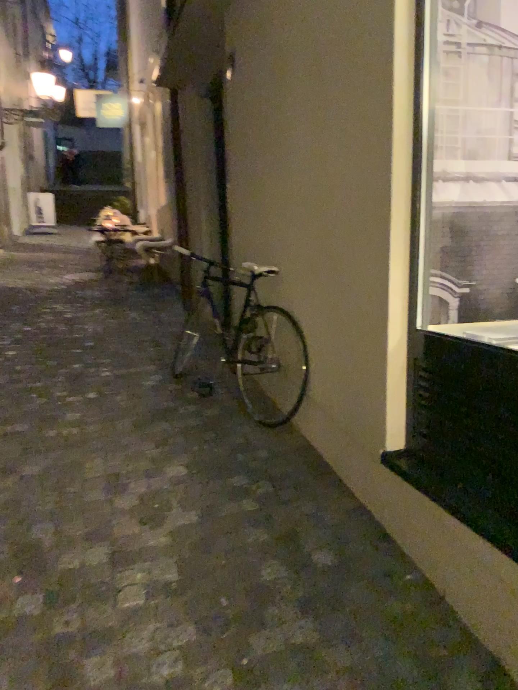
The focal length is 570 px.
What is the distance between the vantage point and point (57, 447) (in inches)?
116

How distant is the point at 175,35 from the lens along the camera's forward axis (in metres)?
4.54

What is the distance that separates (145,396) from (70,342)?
1.56m

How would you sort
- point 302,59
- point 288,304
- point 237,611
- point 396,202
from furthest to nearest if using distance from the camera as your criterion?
point 288,304
point 302,59
point 396,202
point 237,611

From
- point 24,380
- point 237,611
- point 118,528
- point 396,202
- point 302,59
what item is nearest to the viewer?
point 237,611

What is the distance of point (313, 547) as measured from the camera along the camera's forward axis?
209 centimetres

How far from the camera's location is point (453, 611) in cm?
172

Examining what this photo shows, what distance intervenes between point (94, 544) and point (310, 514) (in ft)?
2.75

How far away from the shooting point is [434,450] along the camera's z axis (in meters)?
1.89

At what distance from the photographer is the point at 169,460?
2793 mm

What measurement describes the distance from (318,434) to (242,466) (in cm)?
39

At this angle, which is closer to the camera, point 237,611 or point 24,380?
point 237,611

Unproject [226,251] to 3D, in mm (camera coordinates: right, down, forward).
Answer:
(-234, -650, 4285)

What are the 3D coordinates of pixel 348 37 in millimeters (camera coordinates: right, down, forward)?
(337, -1122, 2139)

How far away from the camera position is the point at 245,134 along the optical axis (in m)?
3.50

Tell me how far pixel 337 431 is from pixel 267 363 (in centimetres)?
79

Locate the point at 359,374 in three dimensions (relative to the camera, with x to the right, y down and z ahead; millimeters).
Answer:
(392, 145, 2219)

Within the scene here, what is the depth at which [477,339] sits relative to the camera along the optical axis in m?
1.78

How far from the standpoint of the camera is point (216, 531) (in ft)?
7.25

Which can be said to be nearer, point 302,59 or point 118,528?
point 118,528

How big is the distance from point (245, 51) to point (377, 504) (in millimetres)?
2734

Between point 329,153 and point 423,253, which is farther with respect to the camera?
point 329,153

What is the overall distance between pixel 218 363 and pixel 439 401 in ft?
7.52
